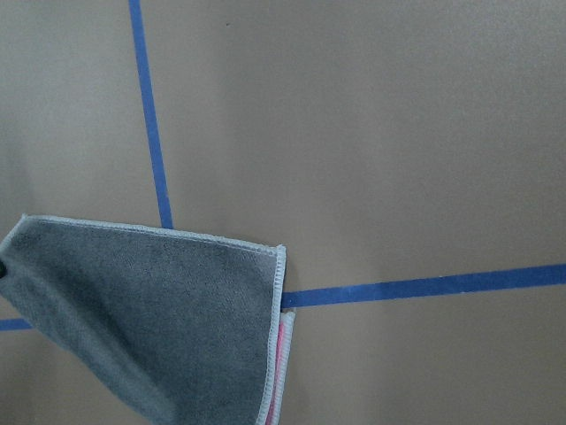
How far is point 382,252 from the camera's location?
239 mm

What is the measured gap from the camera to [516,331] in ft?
0.70

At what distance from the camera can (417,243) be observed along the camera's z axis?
0.23 metres

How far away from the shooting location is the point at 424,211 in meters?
0.23

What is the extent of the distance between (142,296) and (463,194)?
0.23m

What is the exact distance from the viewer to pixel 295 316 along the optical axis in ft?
0.85

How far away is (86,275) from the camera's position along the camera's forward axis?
32.4 centimetres

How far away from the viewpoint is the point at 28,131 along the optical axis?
0.35 metres

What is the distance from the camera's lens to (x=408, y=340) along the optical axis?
23.3 centimetres

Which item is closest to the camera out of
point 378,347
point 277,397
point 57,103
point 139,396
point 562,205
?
point 562,205

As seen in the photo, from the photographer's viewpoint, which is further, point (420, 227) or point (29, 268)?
point (29, 268)

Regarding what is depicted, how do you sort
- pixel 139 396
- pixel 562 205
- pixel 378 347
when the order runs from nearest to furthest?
pixel 562 205 → pixel 378 347 → pixel 139 396

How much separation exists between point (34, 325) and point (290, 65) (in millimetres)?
294

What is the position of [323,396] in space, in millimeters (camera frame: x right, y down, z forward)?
(25, 114, 252)

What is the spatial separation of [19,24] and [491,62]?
38.1 cm

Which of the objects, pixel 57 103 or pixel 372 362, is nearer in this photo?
pixel 372 362

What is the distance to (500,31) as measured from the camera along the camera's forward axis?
0.707 feet

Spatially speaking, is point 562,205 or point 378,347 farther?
point 378,347

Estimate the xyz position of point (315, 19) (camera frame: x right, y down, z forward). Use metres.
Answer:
(0.020, -0.120, 0.254)

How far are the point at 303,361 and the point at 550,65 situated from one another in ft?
0.70

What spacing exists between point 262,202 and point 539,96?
0.542 ft

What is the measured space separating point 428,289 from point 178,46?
23.4 centimetres

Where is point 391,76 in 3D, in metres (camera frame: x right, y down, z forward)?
(0.063, -0.078, 0.237)
